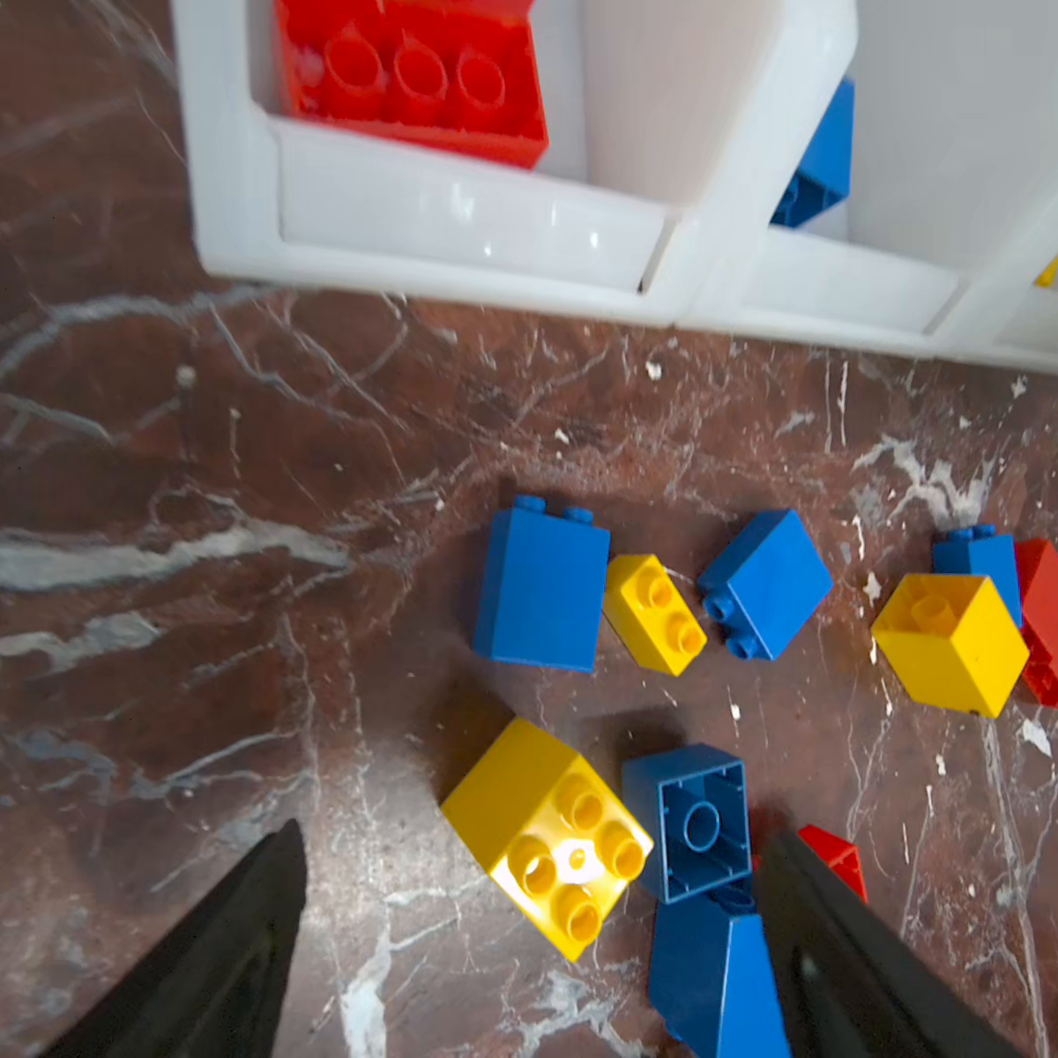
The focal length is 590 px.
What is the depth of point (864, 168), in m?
0.233
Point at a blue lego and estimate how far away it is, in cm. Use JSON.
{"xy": [764, 585], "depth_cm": 19.5}
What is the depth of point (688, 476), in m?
0.203
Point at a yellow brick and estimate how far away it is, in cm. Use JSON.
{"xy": [553, 835], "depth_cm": 13.4}
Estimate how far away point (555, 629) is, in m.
0.162
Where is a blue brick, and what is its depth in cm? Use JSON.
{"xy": [682, 791], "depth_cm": 17.9}
